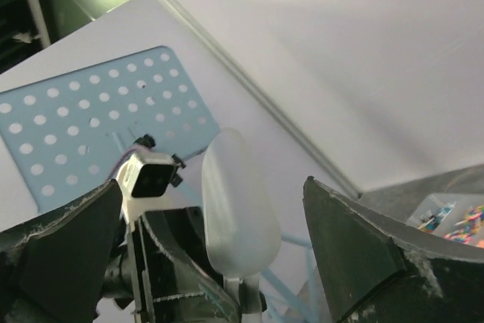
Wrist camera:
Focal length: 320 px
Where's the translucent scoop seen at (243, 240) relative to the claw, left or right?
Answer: right
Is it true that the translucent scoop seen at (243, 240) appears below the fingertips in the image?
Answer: yes
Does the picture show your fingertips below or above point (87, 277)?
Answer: above
